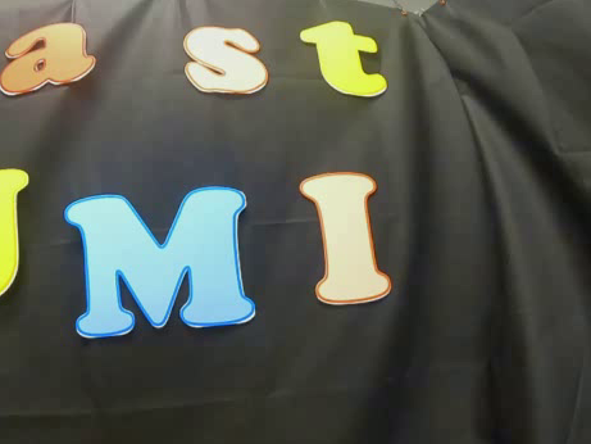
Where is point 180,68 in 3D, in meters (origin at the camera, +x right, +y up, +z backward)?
(-0.226, 0.408, -0.868)

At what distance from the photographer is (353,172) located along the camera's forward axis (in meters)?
0.930

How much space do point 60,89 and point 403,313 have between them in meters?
0.936

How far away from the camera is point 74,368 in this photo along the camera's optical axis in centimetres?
66.6

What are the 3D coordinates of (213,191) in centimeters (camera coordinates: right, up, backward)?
(-16.0, 7.0, -82.2)

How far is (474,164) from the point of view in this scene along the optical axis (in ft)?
3.241

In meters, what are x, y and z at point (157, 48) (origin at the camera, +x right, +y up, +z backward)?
(-0.277, 0.482, -0.865)

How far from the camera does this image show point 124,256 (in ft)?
2.433

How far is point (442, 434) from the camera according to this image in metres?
0.809

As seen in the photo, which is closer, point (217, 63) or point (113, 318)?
point (113, 318)

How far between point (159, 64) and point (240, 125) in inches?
9.72

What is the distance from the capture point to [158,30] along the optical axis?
0.880 m

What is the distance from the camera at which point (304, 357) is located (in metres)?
0.811

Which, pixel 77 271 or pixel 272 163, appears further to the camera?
pixel 272 163

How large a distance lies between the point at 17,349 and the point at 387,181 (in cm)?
90.2

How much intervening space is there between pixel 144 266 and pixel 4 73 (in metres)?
0.628

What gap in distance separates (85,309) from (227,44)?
2.536 ft

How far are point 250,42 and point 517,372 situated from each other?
40.54 inches

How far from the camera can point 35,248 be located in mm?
691

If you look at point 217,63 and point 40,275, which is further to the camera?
point 217,63

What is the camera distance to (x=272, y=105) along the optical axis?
2.983 ft
